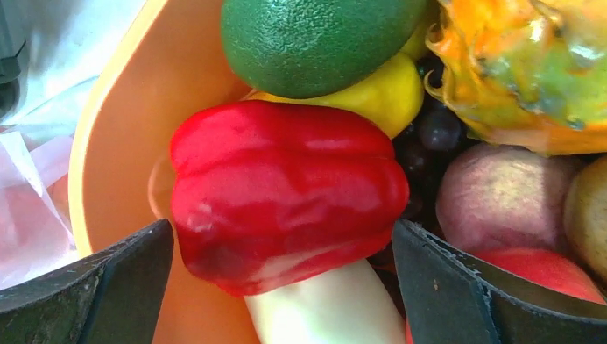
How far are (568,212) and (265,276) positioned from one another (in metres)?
0.112

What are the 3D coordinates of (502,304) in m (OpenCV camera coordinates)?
(0.039, 0.026, 0.075)

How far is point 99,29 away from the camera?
340 mm

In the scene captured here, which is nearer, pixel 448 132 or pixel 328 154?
pixel 328 154

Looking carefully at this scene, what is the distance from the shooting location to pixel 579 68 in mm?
102

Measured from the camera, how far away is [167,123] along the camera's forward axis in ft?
0.570

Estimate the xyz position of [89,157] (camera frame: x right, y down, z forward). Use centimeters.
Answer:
(-9.1, -0.6, 15.7)

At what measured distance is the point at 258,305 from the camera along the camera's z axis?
0.166m

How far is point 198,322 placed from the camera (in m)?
0.167

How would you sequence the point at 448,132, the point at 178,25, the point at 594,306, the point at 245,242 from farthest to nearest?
the point at 448,132 > the point at 178,25 > the point at 245,242 > the point at 594,306

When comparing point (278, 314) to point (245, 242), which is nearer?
point (245, 242)

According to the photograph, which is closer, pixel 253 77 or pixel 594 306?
pixel 594 306

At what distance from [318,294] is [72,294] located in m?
0.101

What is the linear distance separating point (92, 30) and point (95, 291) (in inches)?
13.19

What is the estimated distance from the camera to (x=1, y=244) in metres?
0.228

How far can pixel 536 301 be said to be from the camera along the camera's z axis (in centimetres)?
7.4

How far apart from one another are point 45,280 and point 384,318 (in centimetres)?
13.1

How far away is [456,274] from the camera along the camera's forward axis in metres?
0.094

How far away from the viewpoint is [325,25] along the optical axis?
0.126 meters

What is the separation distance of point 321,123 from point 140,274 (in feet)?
0.266

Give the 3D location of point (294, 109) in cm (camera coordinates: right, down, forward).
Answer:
(-0.4, -2.4, 14.5)

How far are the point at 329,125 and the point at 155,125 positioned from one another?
0.082 m

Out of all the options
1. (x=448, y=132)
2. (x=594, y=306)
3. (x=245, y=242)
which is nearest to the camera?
(x=594, y=306)
